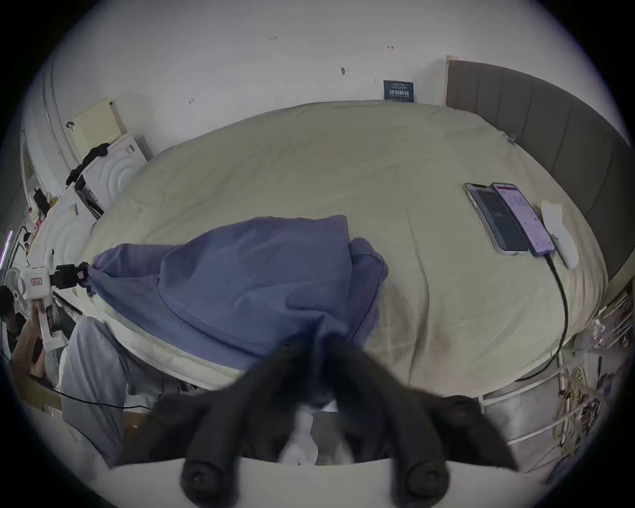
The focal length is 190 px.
> camera distance: the spot at pixel (x=466, y=208) less than the spot at pixel (x=438, y=254)? Answer in JSON.
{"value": false}
> Distance, the spot at pixel (x=398, y=263) to the spot at pixel (x=438, y=254)? Give it in centimeters. Answer in JSON.
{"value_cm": 5.3}
> So how far away from us is the spot at pixel (x=398, y=263) in this picture? Give it in centimeters. Answer in JSON.
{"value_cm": 19.1}
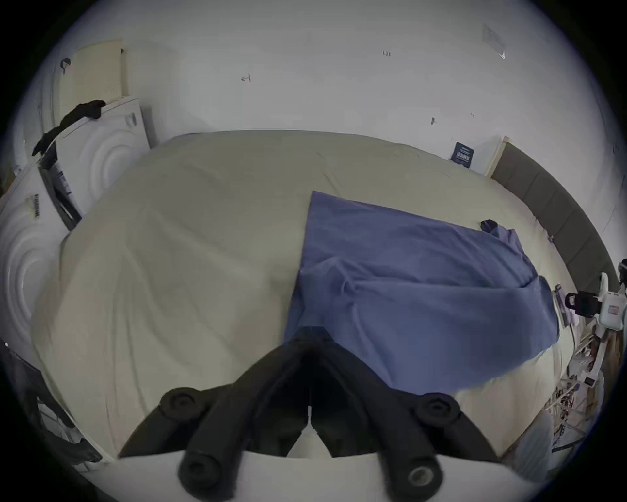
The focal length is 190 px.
> camera distance: the spot at pixel (x=224, y=163) less than the spot at pixel (x=359, y=156)? Answer in JSON.
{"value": true}
> Distance, the spot at pixel (x=409, y=243) to the spot at pixel (x=295, y=228)? Give it in centimeters. Answer in JSON.
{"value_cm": 18.2}
> So how far away from us is the spot at pixel (x=255, y=197) in this picture? Give it in centimeters. Answer in JSON.
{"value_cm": 32.6}
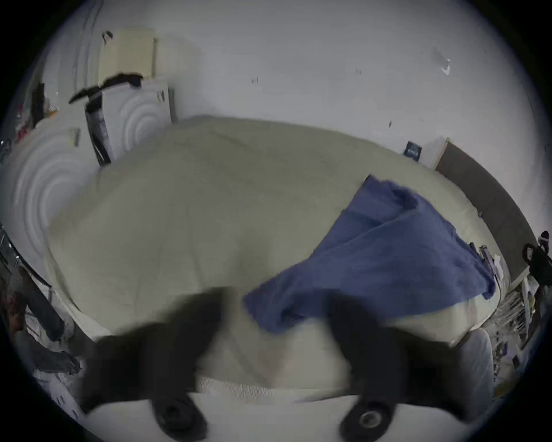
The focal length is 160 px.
> camera distance: the spot at pixel (x=402, y=122) less than the spot at pixel (x=290, y=155)? Answer in JSON.
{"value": false}
> Distance, the spot at pixel (x=239, y=339) to the spot at pixel (x=177, y=265)? Give it in centimeters. Answer in JSON.
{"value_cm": 12.9}
> So how far away from us is the spot at pixel (x=239, y=339) in this picture? Give it in centimeters. Answer in JSON.
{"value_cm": 14.8}
